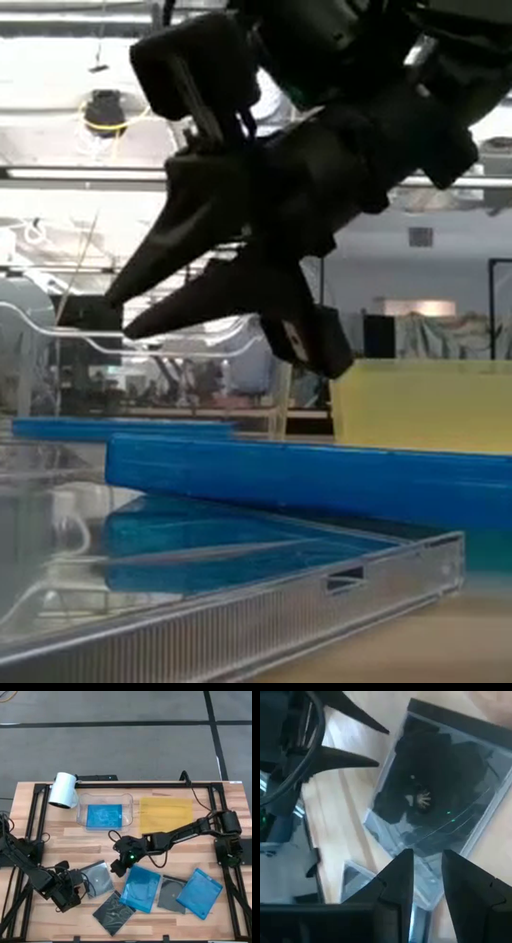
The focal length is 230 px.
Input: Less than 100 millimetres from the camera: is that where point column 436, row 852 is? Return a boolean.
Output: false
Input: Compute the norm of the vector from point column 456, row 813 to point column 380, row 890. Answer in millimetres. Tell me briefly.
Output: About 127 millimetres.
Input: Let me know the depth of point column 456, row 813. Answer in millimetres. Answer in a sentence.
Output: I'd say 176 millimetres.
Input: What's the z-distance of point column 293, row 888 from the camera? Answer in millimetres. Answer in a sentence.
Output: That's 2491 millimetres.
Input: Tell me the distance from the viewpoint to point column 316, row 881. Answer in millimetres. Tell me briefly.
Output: 375 millimetres from the camera.
